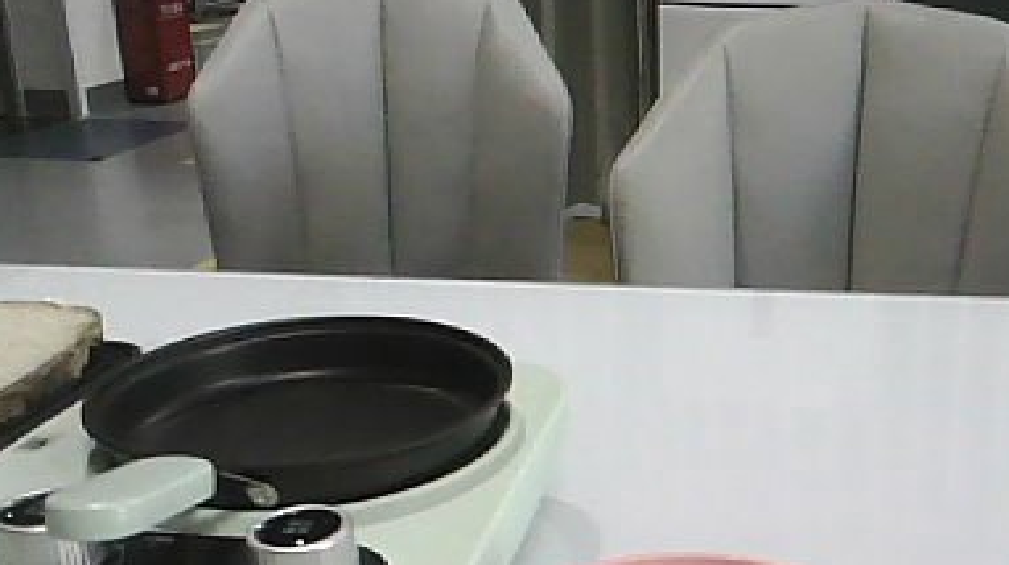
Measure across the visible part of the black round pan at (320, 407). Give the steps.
Physical span: about 15.8 cm
Edges: (83, 418), (500, 404)
Span in pixels = sqrt((500 - 83)^2 + (418 - 404)^2) = 417 px
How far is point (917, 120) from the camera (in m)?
1.326
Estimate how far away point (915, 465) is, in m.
0.646
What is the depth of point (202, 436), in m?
0.525
